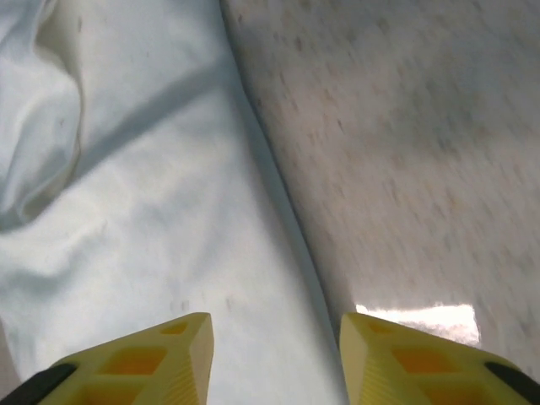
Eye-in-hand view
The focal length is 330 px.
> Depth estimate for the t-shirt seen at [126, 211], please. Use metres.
0.190 m, roughly.
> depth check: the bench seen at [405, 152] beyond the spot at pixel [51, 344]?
No.
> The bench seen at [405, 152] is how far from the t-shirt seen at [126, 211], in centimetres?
It comes to 15.1 cm.
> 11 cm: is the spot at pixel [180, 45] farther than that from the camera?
Yes.
